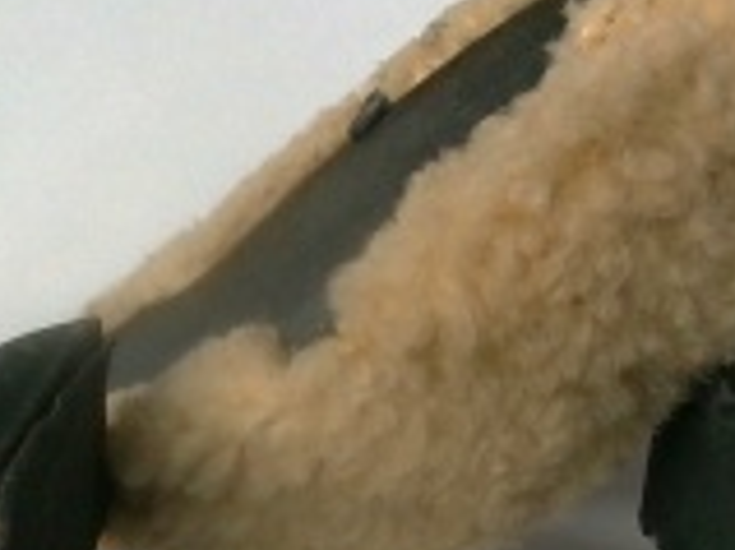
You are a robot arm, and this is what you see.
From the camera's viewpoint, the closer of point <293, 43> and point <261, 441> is point <261, 441>.
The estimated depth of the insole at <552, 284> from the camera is 0.091 m.
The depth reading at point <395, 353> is 0.090 m.
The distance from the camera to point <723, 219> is 0.092 m.
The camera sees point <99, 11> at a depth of 0.375 m.
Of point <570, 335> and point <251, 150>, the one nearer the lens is point <570, 335>.
